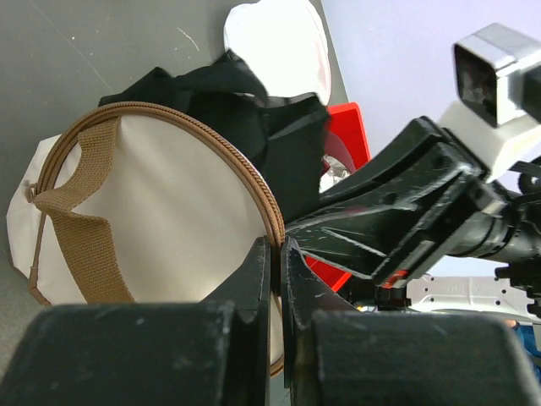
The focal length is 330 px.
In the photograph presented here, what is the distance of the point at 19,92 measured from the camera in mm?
306

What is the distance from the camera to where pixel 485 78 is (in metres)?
0.168

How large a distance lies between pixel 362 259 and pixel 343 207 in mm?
47

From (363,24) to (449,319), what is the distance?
0.890 metres

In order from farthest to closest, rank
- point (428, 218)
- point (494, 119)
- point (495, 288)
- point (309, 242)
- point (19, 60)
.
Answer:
point (495, 288), point (19, 60), point (309, 242), point (428, 218), point (494, 119)

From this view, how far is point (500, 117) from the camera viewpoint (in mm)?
172

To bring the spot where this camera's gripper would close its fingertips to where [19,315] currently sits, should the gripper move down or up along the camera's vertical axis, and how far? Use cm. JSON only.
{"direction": "down", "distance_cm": 8.1}

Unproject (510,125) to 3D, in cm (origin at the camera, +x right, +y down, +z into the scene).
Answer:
(12.6, -4.1, 17.4)

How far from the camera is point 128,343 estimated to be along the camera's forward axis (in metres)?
0.032

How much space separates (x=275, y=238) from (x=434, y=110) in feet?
2.549

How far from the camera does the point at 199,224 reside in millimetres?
153

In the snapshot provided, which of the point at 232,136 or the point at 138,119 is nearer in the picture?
the point at 138,119

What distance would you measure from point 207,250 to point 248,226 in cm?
2.8

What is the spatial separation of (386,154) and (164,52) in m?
0.348

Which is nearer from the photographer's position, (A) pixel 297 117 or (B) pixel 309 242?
(A) pixel 297 117

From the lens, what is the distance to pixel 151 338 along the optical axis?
3.2cm

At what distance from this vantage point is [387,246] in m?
0.215

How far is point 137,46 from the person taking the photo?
0.400 m

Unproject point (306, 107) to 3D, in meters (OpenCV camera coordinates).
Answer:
(0.019, -0.057, 0.197)

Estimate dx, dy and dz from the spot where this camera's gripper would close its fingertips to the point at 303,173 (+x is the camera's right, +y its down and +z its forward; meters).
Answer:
(0.016, -0.037, 0.054)

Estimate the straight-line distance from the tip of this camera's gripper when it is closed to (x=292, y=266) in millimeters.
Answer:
43

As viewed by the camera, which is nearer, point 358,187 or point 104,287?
point 104,287

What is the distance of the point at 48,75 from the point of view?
1.068ft

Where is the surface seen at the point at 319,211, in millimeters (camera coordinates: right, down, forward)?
(28, 5, 208)

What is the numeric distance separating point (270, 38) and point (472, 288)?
506 millimetres

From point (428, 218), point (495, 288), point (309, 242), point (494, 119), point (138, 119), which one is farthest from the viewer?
point (495, 288)

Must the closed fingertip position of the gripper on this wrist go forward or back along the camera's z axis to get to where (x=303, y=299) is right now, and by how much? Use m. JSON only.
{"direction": "back", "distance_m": 0.070}
